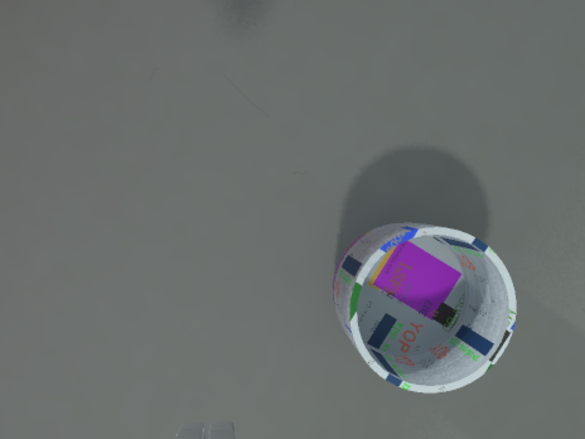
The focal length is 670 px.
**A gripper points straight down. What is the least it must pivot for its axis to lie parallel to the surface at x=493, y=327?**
0°

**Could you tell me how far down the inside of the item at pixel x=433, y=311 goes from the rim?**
0.05 metres

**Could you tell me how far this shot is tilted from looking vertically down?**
6°

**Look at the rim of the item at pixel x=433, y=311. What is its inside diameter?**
0.06 metres

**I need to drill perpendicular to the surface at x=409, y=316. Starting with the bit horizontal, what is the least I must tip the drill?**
90°

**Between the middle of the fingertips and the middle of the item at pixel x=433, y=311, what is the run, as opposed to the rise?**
0.08 metres

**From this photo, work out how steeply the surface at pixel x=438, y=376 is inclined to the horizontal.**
90°

